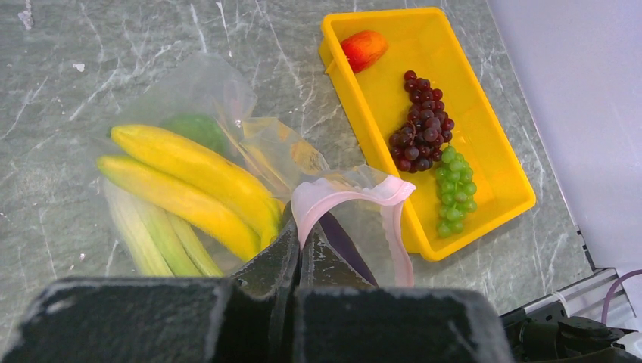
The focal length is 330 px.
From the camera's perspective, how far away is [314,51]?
51.4 cm

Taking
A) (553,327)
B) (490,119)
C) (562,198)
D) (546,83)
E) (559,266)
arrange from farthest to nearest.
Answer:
(546,83), (562,198), (559,266), (490,119), (553,327)

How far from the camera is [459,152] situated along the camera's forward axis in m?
0.566

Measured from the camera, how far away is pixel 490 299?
50.6 centimetres

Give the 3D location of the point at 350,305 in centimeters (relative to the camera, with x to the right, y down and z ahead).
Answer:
(0.3, 1.2, 3.3)

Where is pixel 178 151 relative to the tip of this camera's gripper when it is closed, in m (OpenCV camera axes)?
(-0.116, -0.045, 0.131)

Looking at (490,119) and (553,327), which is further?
(490,119)

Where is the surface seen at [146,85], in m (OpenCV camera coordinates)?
(-0.216, -0.122, 0.404)

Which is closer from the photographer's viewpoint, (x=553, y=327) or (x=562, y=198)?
(x=553, y=327)

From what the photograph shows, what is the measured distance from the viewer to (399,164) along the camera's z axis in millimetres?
476

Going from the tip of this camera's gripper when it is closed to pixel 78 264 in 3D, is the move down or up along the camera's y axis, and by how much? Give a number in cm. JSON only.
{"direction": "down", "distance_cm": 6.5}

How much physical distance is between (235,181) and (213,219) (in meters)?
0.038

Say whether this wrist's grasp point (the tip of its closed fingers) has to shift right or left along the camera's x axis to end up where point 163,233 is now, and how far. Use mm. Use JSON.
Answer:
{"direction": "left", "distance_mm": 134}

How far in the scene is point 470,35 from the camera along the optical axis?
678 millimetres

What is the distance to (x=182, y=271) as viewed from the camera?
29.3cm

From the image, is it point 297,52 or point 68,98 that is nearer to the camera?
point 68,98

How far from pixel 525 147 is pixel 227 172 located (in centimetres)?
60.6

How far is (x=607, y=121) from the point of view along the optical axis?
1.999ft

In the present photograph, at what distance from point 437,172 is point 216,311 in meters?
0.512

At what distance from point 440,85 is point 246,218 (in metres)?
0.466

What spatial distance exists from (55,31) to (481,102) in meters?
0.603

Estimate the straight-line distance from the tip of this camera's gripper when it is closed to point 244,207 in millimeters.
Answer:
143

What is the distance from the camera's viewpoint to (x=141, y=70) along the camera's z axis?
0.407 meters

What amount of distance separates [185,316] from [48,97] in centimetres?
45.2

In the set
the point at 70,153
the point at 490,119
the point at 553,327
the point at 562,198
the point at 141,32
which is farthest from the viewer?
the point at 562,198

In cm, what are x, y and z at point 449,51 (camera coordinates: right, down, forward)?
(22.3, -22.8, 56.0)

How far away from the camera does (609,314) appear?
0.595 m
